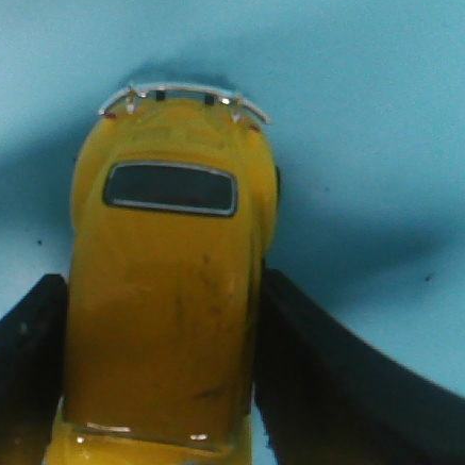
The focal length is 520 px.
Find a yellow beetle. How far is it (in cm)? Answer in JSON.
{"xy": [175, 185], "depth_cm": 10.6}
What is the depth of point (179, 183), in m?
0.11
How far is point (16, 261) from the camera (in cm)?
13.9
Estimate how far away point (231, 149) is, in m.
0.11
